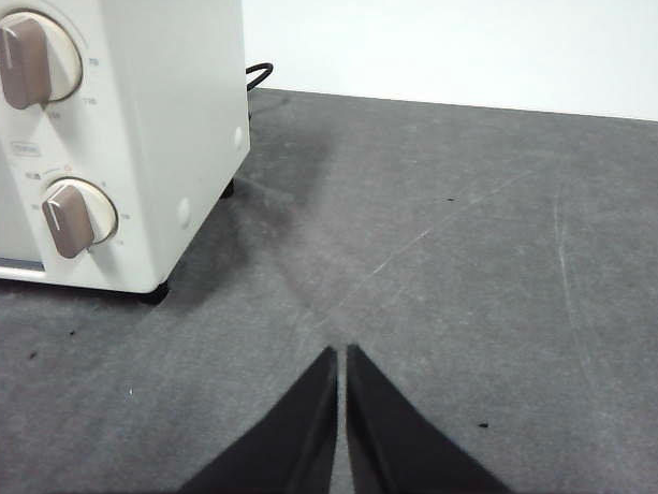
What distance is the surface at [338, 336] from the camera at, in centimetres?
around 28.7 cm
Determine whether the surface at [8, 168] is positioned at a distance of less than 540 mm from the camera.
yep
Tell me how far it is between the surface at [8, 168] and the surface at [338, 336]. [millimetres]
around 191 mm
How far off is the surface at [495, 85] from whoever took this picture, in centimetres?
around 64.3 cm
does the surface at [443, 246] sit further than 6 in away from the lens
yep
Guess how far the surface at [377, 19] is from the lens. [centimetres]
around 61.8 cm
